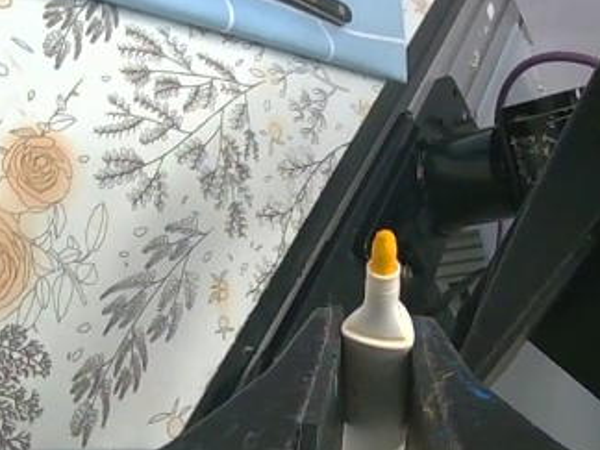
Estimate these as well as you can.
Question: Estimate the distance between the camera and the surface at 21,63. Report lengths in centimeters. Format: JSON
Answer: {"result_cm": 28}

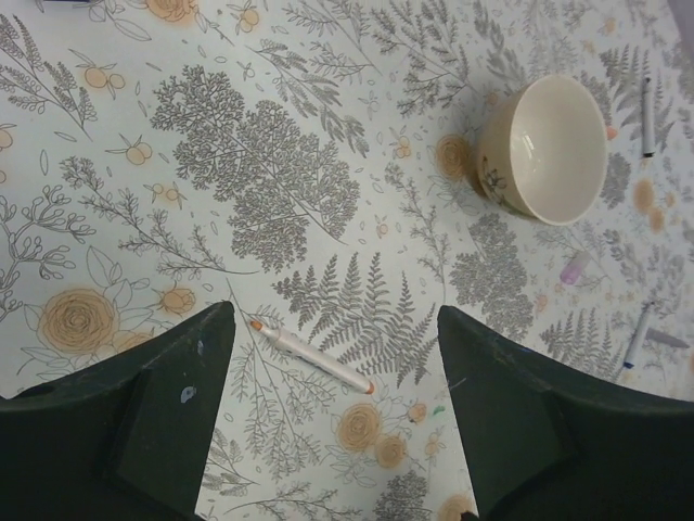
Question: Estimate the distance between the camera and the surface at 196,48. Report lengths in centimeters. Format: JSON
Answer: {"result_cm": 27}

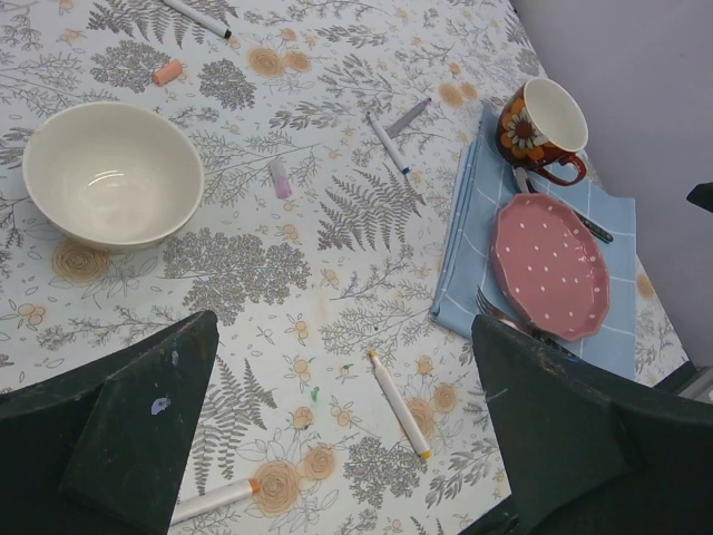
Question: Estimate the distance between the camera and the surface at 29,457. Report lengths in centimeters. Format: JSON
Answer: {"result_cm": 6}

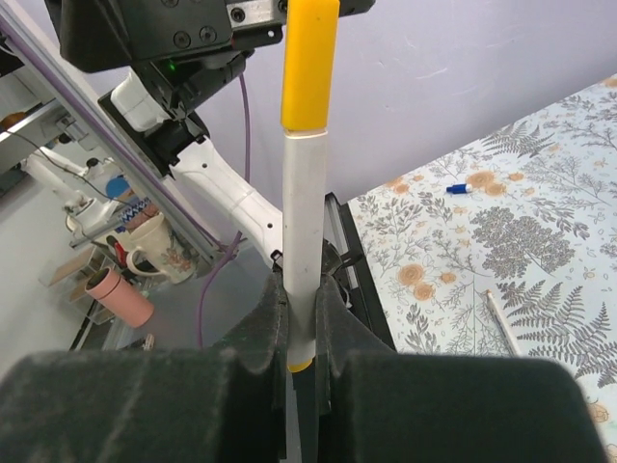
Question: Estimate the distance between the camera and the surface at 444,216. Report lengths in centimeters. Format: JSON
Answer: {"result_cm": 62}

